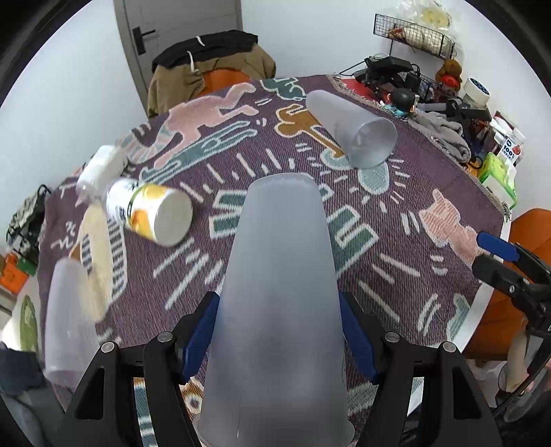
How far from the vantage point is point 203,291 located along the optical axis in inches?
7.97

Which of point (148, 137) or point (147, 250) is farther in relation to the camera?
point (148, 137)

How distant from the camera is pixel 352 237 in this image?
0.754 feet

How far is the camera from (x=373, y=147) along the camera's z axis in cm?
26.5

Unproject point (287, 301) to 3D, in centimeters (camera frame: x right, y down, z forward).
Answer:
(0.4, 2.7, 9.0)

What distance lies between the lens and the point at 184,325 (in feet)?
0.264

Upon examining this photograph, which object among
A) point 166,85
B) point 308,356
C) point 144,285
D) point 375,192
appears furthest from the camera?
point 166,85

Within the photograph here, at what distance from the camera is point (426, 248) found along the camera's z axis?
216mm

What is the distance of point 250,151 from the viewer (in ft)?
1.018

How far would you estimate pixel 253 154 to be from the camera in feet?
1.005

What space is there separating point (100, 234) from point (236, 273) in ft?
0.943

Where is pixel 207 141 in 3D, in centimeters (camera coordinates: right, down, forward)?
(-12.4, -17.1, 33.2)

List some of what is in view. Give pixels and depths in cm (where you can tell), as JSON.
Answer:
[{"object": "white bottle", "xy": [100, 169]}, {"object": "frosted grey plastic cup", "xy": [279, 292], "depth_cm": 9.1}, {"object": "draped chair", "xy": [210, 69], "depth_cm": 71.0}, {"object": "yellow-white can", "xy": [152, 213], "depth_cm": 18.2}]

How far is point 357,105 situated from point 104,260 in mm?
585

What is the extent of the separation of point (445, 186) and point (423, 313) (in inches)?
9.07

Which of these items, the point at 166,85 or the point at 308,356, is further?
the point at 166,85

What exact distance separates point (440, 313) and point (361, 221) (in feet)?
0.491

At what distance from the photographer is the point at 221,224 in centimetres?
24.3
